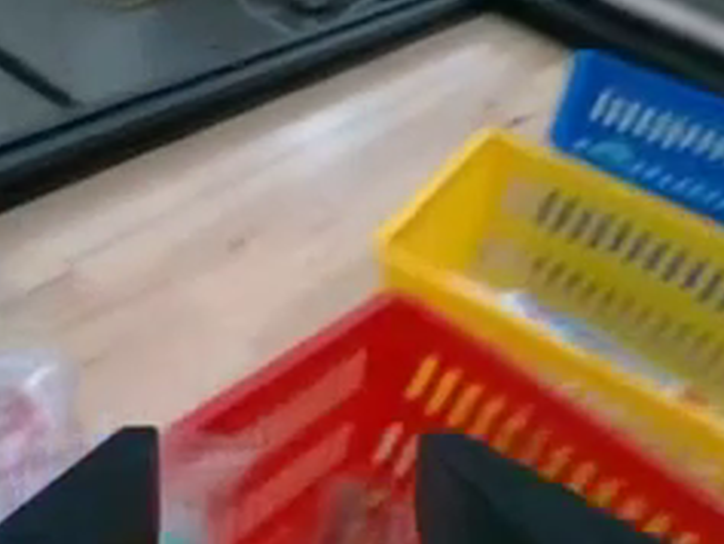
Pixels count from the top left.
<question>what's the real distance point (181, 435) to point (62, 343)
Answer in a sentence.</question>
<answer>They're about 11.2 cm apart.</answer>
<question>Need the closer of point (62, 343) and point (102, 123) to the camera. Answer in a sentence.</question>
<answer>The nearer one is point (62, 343).</answer>
<question>Along the optical axis, what's the offset from point (80, 126) to point (368, 132)? Answer in a sentence.</question>
<answer>The gap is 10.0 cm.</answer>
